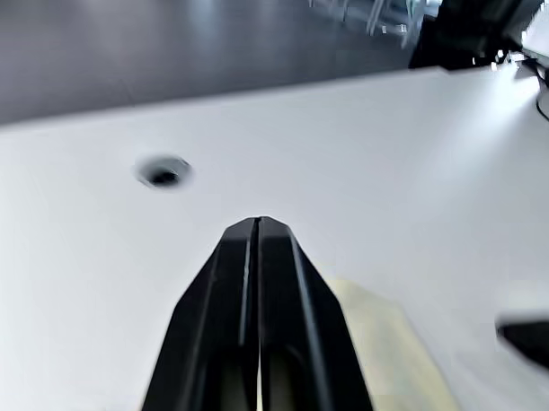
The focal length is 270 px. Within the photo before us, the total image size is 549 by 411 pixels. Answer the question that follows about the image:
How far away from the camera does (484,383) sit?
0.190m

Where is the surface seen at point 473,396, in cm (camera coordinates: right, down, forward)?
(14.1, 13.6, 18.4)

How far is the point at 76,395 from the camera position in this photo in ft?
0.553

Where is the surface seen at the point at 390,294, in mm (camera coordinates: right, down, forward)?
(105, 81, 241)

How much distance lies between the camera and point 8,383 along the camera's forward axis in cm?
16.9

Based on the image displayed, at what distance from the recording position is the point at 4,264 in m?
0.233

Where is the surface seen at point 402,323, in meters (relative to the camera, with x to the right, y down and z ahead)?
(0.108, 0.099, 0.222)

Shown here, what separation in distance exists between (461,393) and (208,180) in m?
0.312

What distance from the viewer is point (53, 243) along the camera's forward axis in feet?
0.831

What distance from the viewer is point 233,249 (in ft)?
0.231

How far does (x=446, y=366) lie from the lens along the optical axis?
0.198 m

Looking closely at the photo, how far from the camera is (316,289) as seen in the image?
2.46 inches

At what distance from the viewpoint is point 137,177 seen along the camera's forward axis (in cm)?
33.1

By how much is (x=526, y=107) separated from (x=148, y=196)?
2.725 ft
